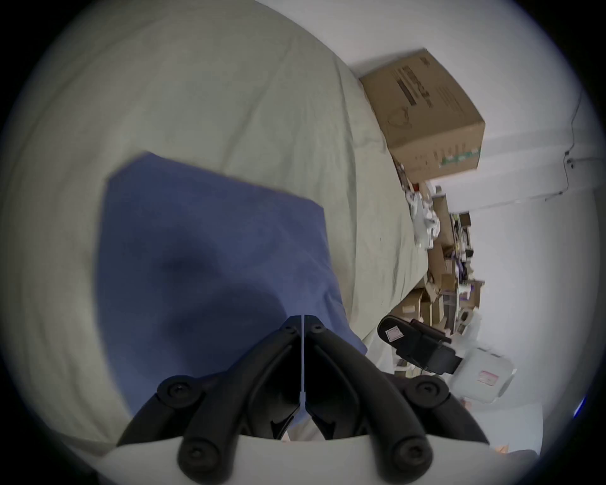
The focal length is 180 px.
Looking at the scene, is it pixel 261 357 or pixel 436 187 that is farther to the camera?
pixel 436 187

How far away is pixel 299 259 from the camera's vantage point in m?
0.188

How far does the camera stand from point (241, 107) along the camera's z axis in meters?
0.164

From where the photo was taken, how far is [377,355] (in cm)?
30.9

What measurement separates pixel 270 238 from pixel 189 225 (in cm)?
7.5

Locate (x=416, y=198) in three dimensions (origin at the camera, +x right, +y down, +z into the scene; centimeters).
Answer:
(53.6, -21.3, 72.7)

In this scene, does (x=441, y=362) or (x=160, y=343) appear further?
(x=441, y=362)

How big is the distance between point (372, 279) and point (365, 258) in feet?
0.160

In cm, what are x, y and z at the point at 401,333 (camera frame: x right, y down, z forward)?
(12.8, 11.9, 19.4)

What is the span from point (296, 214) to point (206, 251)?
0.106 m

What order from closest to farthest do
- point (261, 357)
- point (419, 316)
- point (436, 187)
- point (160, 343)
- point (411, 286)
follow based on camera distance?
point (261, 357) → point (160, 343) → point (411, 286) → point (419, 316) → point (436, 187)

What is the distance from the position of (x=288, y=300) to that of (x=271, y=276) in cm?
2.9

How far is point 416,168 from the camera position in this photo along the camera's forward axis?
82.8 cm

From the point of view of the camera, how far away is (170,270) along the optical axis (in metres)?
0.105

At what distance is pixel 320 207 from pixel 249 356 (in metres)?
0.196

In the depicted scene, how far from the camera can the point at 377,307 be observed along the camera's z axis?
336mm

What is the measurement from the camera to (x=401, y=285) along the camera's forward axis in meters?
0.472

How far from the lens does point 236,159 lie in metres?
0.156

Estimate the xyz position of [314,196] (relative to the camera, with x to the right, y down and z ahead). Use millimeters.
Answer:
(14, -61, 230)

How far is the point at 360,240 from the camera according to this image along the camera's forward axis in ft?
1.007

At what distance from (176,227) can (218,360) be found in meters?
0.109

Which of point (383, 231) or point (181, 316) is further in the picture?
point (383, 231)

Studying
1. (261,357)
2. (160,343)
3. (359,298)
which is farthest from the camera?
(359,298)
